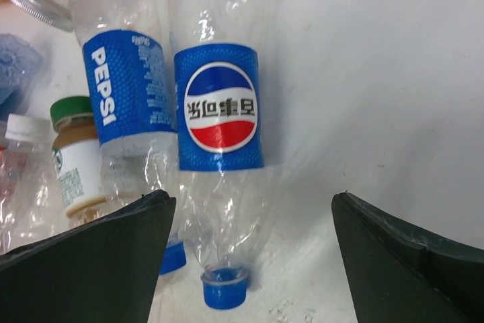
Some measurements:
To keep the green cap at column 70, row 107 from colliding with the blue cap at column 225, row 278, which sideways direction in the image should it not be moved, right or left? right
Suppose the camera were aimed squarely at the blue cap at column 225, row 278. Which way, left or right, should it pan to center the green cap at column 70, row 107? left
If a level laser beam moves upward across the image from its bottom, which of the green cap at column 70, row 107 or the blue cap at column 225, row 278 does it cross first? the blue cap
